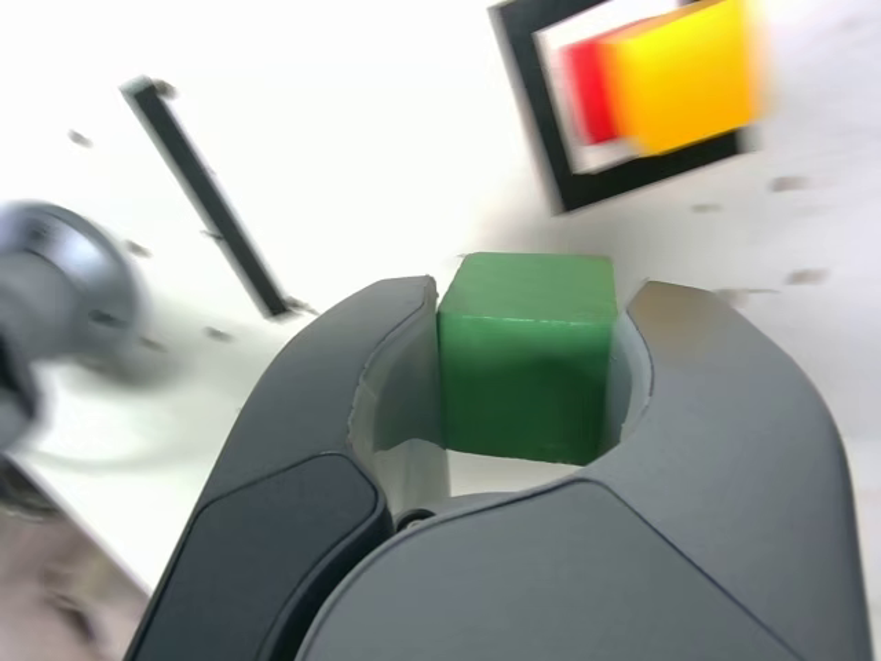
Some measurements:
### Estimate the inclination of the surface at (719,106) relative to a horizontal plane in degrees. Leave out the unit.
3

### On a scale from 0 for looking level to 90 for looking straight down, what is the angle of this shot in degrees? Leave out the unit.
59

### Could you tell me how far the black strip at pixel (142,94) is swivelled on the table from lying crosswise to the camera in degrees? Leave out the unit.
67

